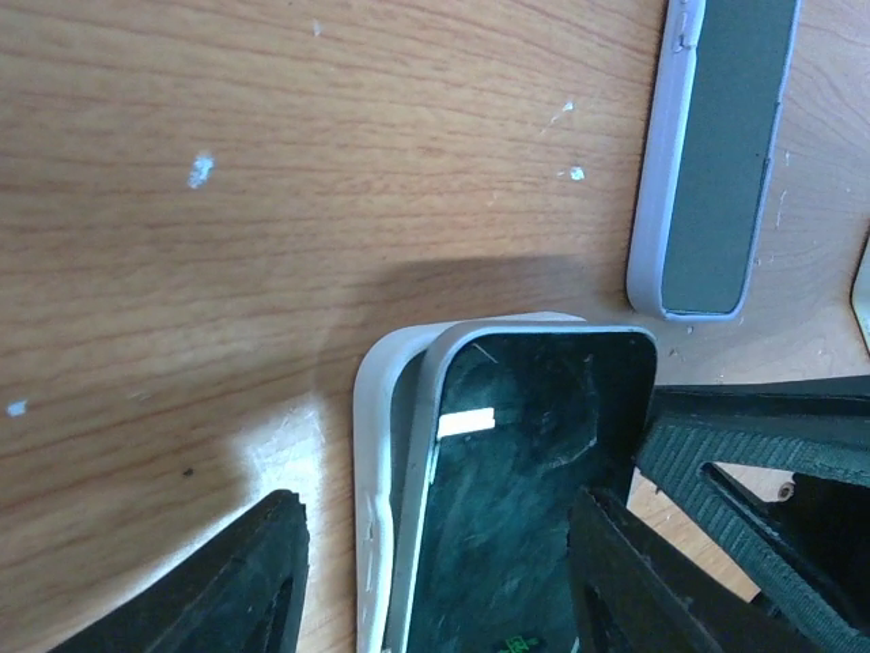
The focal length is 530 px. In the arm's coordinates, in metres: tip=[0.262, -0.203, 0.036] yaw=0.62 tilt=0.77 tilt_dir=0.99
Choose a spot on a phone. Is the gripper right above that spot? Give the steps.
Phone: at (526, 411)
Where the gripper would land: (380, 488)
Offset right in the picture ≈ 0.032 m
Offset up in the picture ≈ 0.013 m
Picture right, in the arm's axes = (cos(yaw), sin(yaw)) = (cos(0.62), sin(0.62)) = (0.814, 0.581)
Picture up, in the arm's axes = (-sin(yaw), cos(yaw)) = (-0.581, 0.814)
Move = offset right * picture right + offset up * picture up = 0.032 * (0.814, 0.581) + 0.013 * (-0.581, 0.814) = (0.018, 0.029) m
Goal = tip + move = (0.262, -0.203) + (0.018, 0.029) = (0.280, -0.174) m
Length of the move = sqrt(0.018^2 + 0.029^2) = 0.034 m
Lined up (within 0.02 m)? 0.034 >= 0.02, so no
